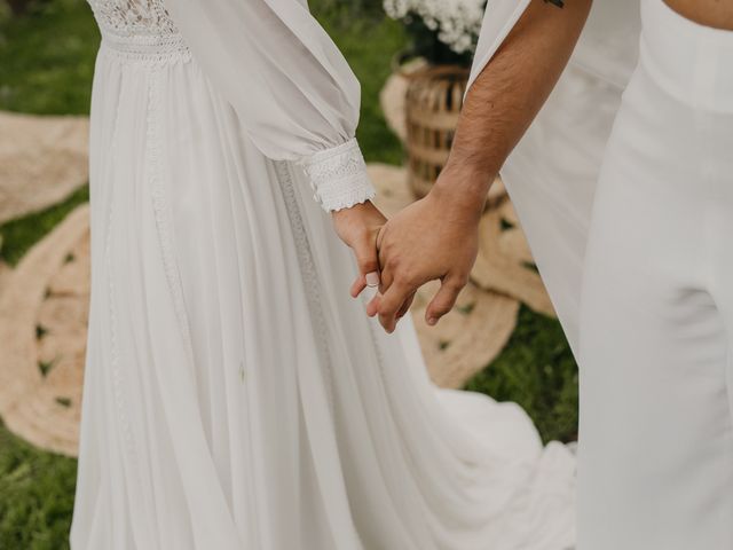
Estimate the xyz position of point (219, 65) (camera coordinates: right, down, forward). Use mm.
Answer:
(-235, -333, 1642)

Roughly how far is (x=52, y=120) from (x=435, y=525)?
326 centimetres

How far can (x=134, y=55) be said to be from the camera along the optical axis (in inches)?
70.4

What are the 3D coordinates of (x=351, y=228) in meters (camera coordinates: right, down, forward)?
(-0.03, -0.08, 1.75)

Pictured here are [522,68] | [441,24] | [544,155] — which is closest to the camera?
[522,68]

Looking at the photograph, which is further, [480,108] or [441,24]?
[441,24]

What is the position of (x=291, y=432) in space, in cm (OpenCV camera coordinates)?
(-14, 30, 196)

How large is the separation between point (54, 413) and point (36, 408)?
0.22ft

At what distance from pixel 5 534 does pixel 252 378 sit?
117cm

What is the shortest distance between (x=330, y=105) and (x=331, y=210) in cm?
18

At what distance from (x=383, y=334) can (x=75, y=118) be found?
3.23 m

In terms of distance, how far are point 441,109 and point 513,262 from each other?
59cm

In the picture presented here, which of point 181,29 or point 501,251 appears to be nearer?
point 181,29

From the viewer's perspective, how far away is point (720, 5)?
51.5 inches

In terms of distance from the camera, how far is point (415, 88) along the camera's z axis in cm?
367

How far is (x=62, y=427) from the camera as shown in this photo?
9.85 ft

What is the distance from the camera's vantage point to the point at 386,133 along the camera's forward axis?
4.58m

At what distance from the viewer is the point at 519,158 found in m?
2.02

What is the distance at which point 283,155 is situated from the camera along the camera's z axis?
1.71 metres

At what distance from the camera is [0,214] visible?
13.7 ft

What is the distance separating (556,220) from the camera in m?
2.02

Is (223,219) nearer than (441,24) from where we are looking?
Yes

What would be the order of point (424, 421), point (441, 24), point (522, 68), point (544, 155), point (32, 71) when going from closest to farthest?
point (522, 68), point (544, 155), point (424, 421), point (441, 24), point (32, 71)
